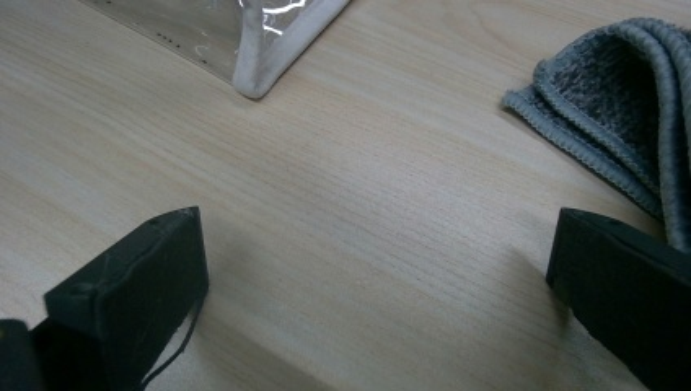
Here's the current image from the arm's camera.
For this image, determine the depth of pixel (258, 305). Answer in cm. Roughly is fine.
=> 9 cm
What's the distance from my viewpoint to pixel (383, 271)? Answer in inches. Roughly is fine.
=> 4 in
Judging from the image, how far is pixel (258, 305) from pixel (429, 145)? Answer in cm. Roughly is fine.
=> 7 cm
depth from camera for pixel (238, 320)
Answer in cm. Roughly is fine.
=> 9 cm
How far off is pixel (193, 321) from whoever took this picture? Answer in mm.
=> 92 mm
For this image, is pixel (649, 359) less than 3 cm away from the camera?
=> No
